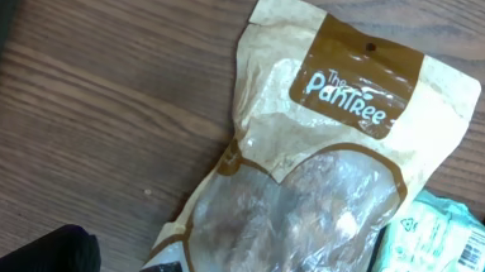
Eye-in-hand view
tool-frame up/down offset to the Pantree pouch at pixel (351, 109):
0.041 m down.
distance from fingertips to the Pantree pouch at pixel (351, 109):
0.163 m.
